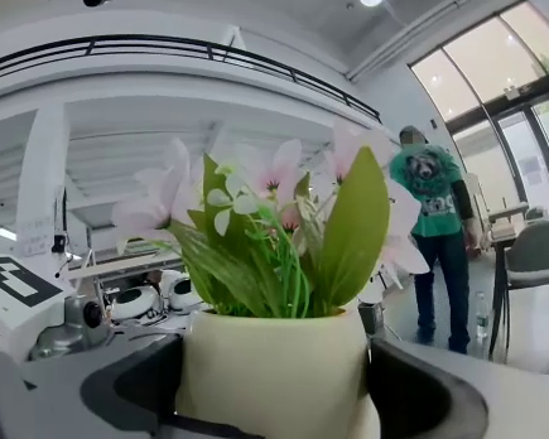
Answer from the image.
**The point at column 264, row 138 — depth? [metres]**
Approx. 2.63 meters.

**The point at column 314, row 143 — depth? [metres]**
Approx. 3.08 meters.

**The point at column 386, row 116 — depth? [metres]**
Approx. 3.94 meters.

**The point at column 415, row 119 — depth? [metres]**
Approx. 3.40 meters.

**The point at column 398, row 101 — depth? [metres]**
Approx. 3.66 meters.

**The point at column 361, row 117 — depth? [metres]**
Approx. 2.73 meters.

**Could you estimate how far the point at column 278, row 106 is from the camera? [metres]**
Approx. 1.88 meters.

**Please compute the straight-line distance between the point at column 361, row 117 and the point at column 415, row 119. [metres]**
Approx. 1.90 meters.

